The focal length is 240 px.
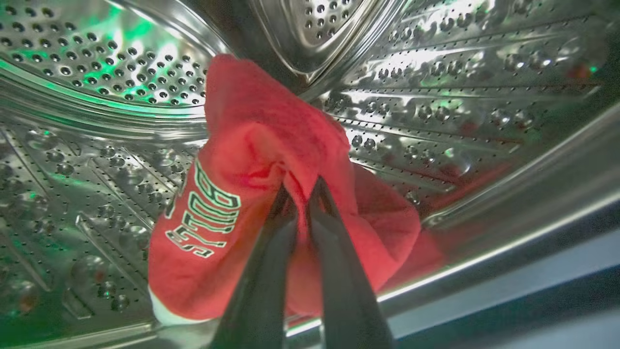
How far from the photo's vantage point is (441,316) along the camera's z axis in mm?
124

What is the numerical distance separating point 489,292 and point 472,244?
2.4 centimetres

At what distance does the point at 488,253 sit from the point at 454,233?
0.94 inches

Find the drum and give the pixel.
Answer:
[435,87]

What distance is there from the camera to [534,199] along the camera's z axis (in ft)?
0.390

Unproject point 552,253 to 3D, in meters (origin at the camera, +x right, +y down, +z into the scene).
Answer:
(0.110, 0.038, 0.102)

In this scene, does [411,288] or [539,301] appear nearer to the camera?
[539,301]

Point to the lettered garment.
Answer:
[251,145]

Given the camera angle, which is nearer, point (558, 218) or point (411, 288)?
point (558, 218)

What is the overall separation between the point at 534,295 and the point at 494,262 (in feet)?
0.065

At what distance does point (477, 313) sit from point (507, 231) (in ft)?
0.143

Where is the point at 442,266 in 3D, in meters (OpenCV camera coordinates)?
(0.074, 0.053, 0.129)

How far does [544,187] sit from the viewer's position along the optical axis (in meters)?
0.118

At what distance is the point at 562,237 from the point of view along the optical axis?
0.331 feet

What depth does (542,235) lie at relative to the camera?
0.106 meters

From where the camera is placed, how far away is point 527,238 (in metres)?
0.109

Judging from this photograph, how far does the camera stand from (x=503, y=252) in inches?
4.50

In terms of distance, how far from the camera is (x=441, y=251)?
13.5 cm
